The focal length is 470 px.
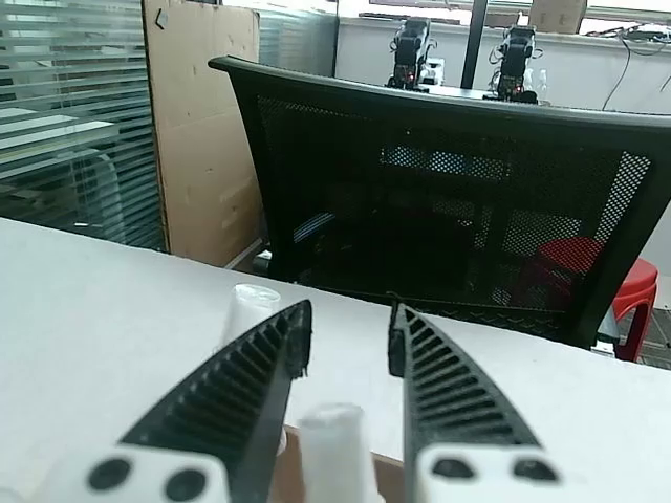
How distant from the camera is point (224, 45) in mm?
981

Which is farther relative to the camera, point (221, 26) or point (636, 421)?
point (221, 26)

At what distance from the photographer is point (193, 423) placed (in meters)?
0.09

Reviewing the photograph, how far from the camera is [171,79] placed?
844mm

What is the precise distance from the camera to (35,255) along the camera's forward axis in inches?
19.61

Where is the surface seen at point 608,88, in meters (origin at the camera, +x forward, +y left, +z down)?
(1.731, -0.960, -0.597)

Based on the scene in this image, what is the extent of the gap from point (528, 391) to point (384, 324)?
0.432 feet

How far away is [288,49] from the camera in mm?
1451

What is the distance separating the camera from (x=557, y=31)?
1.67 m

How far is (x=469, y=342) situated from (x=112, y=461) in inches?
14.77

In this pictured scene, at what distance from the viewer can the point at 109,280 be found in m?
0.47

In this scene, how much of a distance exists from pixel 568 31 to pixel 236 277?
1671 mm

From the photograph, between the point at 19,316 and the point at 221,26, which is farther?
the point at 221,26

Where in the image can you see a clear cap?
[251,310]

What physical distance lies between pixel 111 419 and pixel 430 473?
0.996 feet

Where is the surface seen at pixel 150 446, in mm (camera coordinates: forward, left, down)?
(81, 33, 33)

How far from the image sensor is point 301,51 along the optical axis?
1.54 metres
